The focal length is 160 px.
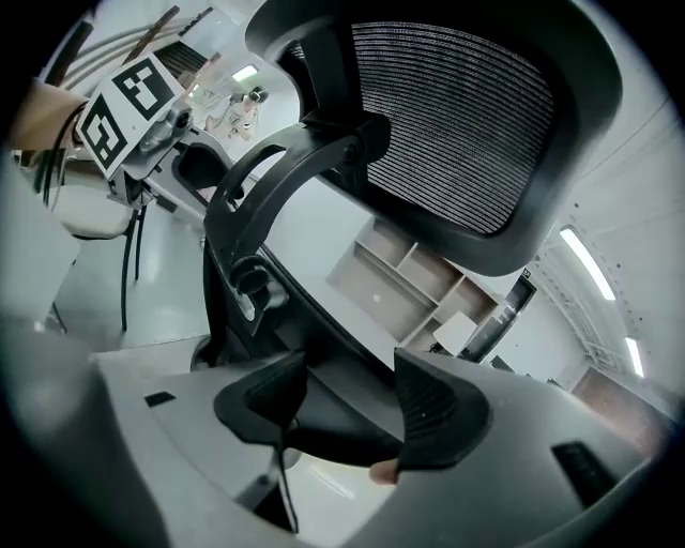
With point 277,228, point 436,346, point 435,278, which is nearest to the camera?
point 436,346

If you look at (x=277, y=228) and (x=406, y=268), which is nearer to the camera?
(x=406, y=268)

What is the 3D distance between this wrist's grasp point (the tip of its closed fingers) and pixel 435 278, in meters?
0.920

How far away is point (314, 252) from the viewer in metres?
1.147

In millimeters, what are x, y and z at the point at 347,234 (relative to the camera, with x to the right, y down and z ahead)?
(16, -248, 1039)

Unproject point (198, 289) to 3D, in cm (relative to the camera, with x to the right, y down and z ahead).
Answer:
(-92.5, 10.5, 81.9)

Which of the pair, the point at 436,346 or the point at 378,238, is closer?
the point at 436,346

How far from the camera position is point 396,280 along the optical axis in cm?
97.4

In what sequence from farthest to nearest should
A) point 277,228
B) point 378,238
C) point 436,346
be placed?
point 277,228 → point 378,238 → point 436,346

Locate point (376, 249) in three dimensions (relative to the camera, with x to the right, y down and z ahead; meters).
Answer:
(0.200, -0.147, 1.018)

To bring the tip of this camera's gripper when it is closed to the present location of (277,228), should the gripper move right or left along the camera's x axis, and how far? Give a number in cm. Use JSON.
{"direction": "left", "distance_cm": 56.8}

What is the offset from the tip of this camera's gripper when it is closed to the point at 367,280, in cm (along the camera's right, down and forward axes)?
(15.9, 0.0, 96.3)

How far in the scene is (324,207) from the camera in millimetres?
1113

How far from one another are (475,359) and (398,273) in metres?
3.915

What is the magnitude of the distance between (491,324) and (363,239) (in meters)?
3.864

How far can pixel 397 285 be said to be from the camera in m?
0.981

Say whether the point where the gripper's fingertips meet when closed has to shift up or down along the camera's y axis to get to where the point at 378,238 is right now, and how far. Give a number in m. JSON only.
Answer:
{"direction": "up", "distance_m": 0.277}

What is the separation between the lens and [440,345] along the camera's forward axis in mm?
710

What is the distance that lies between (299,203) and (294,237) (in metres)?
0.272

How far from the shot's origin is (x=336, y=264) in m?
1.060

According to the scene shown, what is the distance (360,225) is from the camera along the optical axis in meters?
1.002

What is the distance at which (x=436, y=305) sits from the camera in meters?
0.833

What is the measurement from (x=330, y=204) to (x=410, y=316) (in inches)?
36.00

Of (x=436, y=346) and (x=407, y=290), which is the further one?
(x=407, y=290)

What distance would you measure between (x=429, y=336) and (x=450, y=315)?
0.167 metres

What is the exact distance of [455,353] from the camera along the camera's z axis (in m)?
0.625

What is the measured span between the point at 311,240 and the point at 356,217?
0.367 metres
